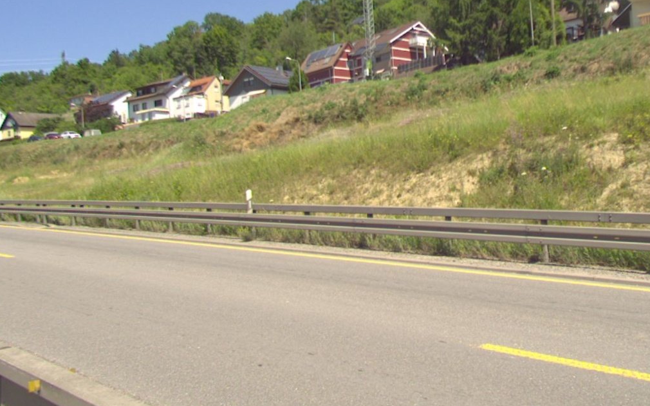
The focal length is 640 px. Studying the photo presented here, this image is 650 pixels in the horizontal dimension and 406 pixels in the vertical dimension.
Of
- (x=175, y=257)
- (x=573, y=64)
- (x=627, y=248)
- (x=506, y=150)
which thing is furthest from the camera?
(x=573, y=64)

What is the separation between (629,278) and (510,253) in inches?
103

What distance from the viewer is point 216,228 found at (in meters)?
17.6

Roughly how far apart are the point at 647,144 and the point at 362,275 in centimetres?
880

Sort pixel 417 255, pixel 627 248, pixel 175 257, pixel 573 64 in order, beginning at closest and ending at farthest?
pixel 627 248
pixel 417 255
pixel 175 257
pixel 573 64

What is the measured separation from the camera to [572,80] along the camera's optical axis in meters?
36.7

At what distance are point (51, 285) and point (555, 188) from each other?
10788 millimetres

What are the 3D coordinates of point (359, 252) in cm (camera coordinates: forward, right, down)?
(1285, 72, 95)

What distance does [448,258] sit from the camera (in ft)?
37.0

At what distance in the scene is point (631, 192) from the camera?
13326 mm

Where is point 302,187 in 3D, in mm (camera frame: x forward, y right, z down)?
(21975, -680, -528)

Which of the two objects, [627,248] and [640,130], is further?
[640,130]

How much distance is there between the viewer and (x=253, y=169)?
25.1 metres

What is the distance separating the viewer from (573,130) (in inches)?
640

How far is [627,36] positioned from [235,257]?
32120mm

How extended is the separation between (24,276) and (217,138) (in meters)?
46.0

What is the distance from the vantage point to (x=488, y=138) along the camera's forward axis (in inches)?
722

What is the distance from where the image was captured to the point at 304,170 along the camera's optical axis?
75.4ft

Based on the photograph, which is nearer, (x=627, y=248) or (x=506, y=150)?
(x=627, y=248)

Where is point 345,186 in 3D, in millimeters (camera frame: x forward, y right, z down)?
(20398, 720, -516)

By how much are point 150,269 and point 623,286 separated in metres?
7.74

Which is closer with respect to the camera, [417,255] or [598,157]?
[417,255]

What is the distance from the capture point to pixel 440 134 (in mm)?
19490
